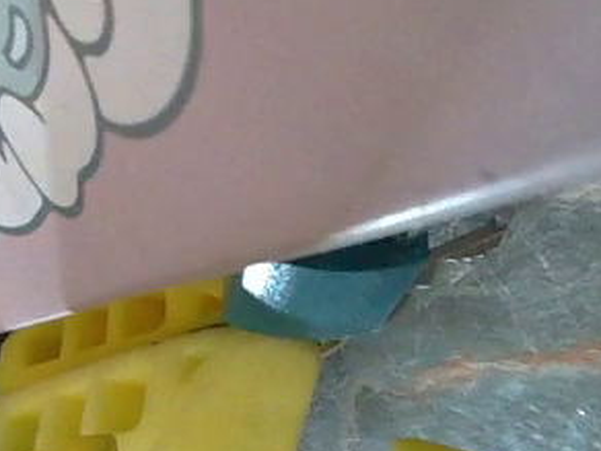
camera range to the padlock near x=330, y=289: 11 centimeters
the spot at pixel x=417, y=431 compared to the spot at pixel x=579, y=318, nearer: the spot at pixel x=579, y=318
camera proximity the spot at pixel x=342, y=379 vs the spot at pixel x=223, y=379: the spot at pixel x=223, y=379
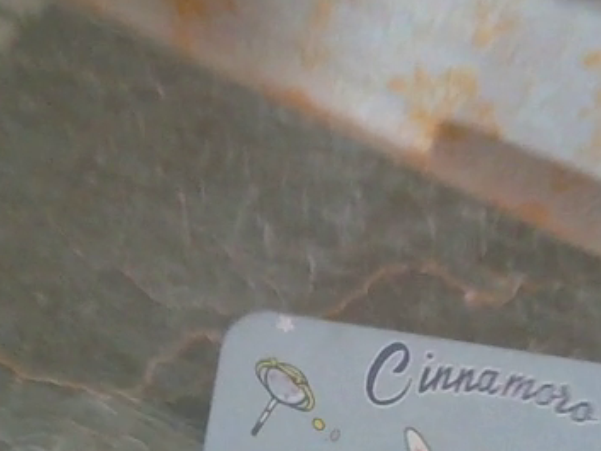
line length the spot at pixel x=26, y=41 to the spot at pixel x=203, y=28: 9 centimeters
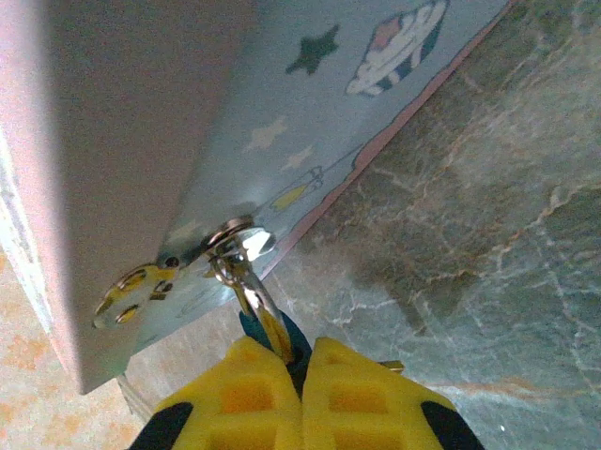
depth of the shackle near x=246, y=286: 8 centimeters
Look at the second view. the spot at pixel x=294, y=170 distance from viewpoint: 34 centimeters
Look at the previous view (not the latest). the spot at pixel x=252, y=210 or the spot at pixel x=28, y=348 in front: the spot at pixel x=28, y=348
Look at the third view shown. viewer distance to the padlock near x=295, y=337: 9 centimeters
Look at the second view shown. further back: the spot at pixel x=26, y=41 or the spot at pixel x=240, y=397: the spot at pixel x=26, y=41
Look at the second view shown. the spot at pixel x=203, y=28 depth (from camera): 36 centimeters
